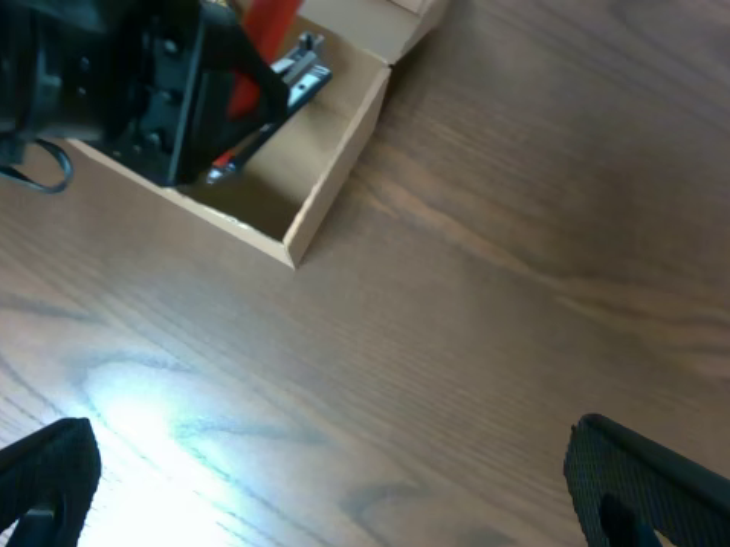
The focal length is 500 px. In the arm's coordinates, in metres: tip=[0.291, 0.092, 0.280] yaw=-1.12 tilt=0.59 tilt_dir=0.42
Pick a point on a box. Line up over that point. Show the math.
Box: pixel (269, 205)
Going straight down, the gripper lands at: (322, 377)
Error right in the image: about -0.044 m
Error up in the image: about 0.135 m
Image right, in the arm's axes = (cos(yaw), sin(yaw)) = (cos(-1.12), sin(-1.12)) = (0.436, -0.900)
Image up, in the arm's axes = (-sin(yaw), cos(yaw)) = (0.900, 0.436)
Move = error right * image right + error up * image up = -0.044 * (0.436, -0.900) + 0.135 * (0.900, 0.436) = (0.102, 0.098) m
New position = tip + move = (0.291, 0.092) + (0.102, 0.098) = (0.393, 0.190) m
Length of the move = sqrt(0.102^2 + 0.098^2) = 0.141 m
Lined up to begin with (within 0.02 m)? 0.141 >= 0.02, so no
